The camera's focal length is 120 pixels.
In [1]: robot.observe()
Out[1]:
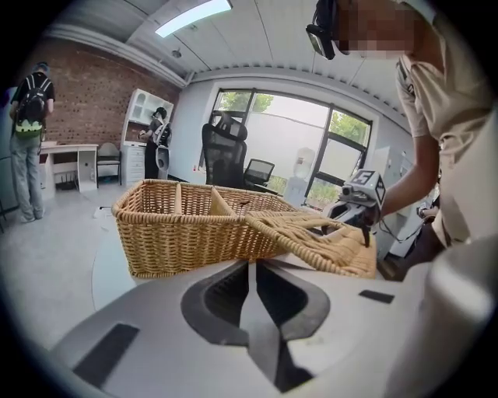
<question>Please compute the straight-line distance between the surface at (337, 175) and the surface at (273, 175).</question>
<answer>approx 1.34 m</answer>
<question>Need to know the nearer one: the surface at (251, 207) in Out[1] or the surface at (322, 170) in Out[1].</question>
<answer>The nearer one is the surface at (251, 207) in Out[1].</answer>
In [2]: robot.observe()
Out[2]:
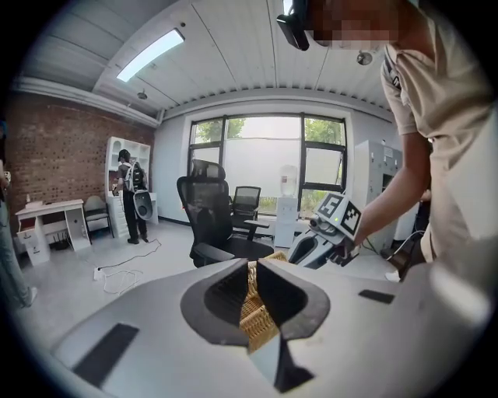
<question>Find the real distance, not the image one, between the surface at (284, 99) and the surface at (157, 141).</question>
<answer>roughly 3.23 m</answer>
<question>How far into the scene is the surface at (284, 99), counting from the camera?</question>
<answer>Close to 1.77 m.</answer>
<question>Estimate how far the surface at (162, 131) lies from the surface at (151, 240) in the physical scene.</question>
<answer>2.71 m or so.</answer>
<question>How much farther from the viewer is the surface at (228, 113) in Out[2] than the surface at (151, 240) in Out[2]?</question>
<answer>by 0.57 m</answer>
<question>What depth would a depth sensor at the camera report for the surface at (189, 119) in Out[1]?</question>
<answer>Estimated at 2.33 m.</answer>
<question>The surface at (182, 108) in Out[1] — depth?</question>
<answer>2.33 m from the camera.</answer>
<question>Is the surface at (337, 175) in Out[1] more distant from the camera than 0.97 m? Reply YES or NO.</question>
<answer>YES</answer>
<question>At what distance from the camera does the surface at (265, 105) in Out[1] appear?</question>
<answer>It's about 2.14 m away.</answer>
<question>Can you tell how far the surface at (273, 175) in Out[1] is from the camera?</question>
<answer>2.43 m or so.</answer>
